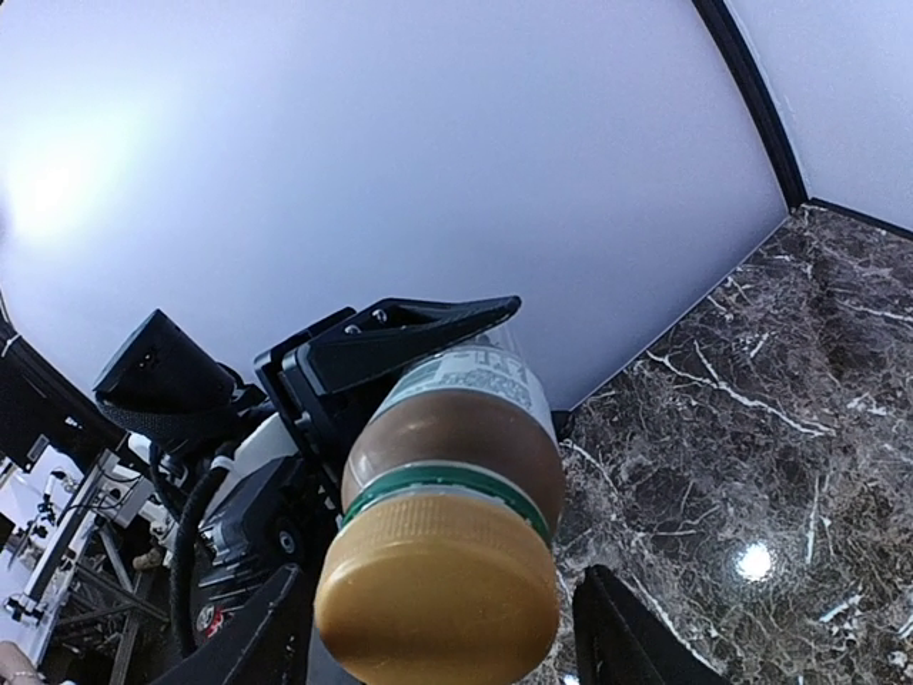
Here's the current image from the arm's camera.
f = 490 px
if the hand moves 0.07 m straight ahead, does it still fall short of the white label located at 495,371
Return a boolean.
false
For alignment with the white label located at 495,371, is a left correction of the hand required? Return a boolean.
false
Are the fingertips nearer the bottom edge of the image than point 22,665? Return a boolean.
false
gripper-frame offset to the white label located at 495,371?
right 0.013 m / up 0.027 m / forward 0.048 m
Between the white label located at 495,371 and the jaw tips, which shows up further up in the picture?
the white label located at 495,371
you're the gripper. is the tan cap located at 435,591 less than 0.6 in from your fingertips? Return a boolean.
false
